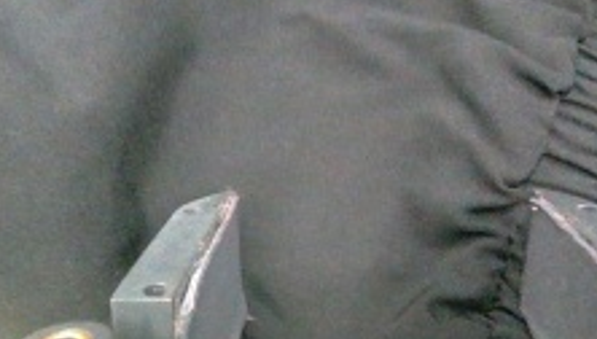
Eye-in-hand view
The offset in depth of the spot at (114, 49) relative to the spot at (208, 273) is 4 centimeters.
Judging by eye, the spot at (350, 98) is 11 centimeters from the camera.
Judging by eye, the spot at (342, 82) is 11 centimeters from the camera.
From the lens, the spot at (41, 79) is about 11 centimeters away.
The estimated depth of the spot at (348, 157) from the camera is 10 centimeters.
Measured from the camera, the spot at (509, 170) is 10 centimeters away.
The straight-line distance between the spot at (509, 170) and the spot at (348, 157) is 3 centimeters.
The distance from the spot at (41, 79) to the spot at (342, 82) is 6 centimeters.
